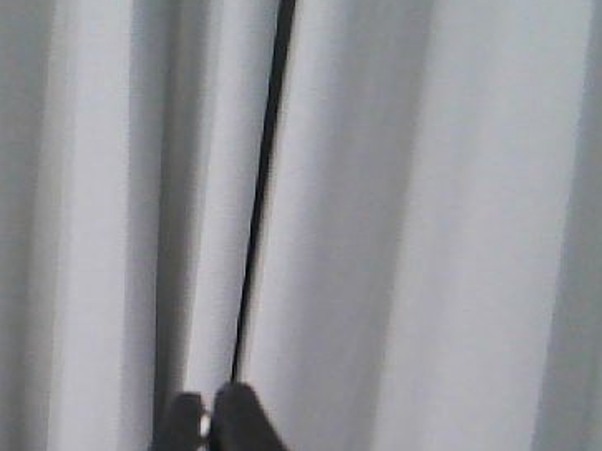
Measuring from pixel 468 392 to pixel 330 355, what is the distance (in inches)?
4.34

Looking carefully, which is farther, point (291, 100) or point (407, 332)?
point (407, 332)

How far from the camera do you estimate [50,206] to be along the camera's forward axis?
650 mm

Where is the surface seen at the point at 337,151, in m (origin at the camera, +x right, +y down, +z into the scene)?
(0.027, -0.056, 0.631)

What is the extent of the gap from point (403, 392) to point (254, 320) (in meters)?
0.146

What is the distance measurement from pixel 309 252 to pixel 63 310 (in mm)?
205

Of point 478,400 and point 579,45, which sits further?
point 478,400

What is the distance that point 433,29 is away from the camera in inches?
25.52

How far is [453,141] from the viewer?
654 millimetres

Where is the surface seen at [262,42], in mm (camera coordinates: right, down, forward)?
(-29, -137, 614)

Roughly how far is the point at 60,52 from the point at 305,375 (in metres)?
0.323

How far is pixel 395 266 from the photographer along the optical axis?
680mm

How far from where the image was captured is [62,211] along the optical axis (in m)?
0.641

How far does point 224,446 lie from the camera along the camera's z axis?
0.306 feet

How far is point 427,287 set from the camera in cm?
67.5

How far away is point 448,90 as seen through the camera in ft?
2.139

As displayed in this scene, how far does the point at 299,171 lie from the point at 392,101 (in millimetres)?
97

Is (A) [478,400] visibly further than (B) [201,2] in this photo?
Yes

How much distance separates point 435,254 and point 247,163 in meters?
0.169

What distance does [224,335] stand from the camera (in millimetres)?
637

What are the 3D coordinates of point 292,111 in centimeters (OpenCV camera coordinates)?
(-0.6, -8.5, 61.7)
